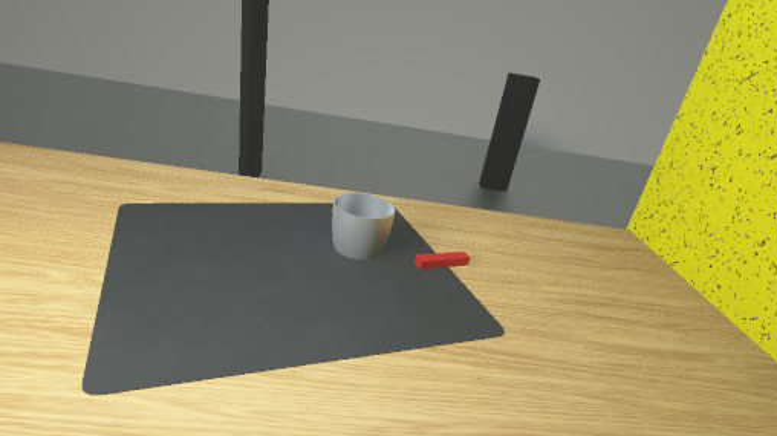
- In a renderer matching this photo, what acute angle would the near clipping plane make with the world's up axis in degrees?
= 24
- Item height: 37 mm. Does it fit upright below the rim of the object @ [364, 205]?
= yes
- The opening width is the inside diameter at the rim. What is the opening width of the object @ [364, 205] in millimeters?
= 87
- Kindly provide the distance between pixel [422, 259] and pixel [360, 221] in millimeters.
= 112
